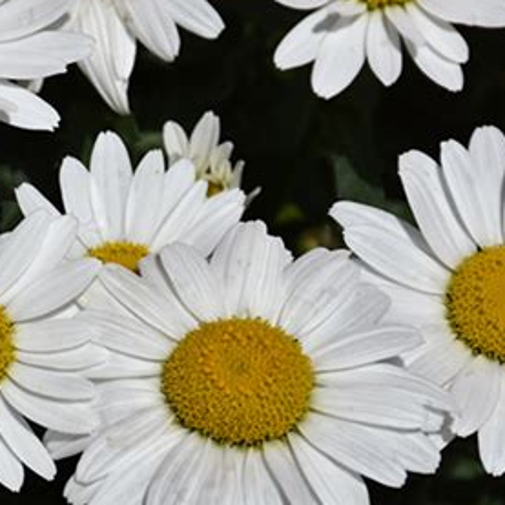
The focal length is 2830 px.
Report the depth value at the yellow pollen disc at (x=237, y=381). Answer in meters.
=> I'd say 0.508 m.
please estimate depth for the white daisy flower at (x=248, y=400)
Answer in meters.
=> Somewhere near 0.505 m.
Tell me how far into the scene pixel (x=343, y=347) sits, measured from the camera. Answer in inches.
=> I'd say 20.2 in.
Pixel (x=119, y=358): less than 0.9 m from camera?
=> yep
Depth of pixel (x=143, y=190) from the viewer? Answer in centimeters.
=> Pixel (x=143, y=190) sits about 54.4 cm away.
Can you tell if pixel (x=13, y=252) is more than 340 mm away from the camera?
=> yep
